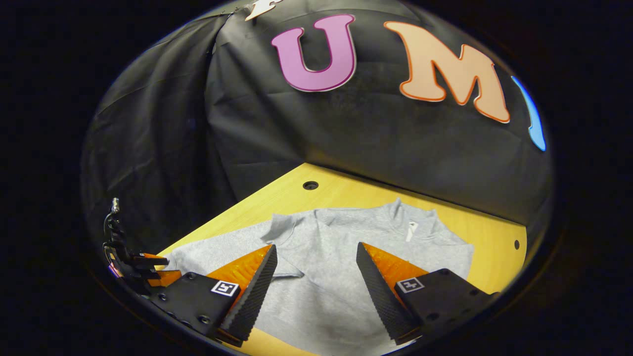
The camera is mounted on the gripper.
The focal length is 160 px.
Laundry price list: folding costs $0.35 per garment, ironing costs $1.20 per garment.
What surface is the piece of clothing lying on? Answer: A yellow wooden tabletop
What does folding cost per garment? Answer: $0.35
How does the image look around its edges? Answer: The edges are black, with the scene showing inside a rounded fisheye view.
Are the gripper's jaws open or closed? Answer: Open
Please compute the straight-line distance between the surface at (241, 272) and the sweatshirt seen at (346, 247). (in centimeters) Answer: 27.1
Measure the straight-line distance from the surface at (374, 107) to the surface at (366, 228). (in centimeters) Answer: 34.9
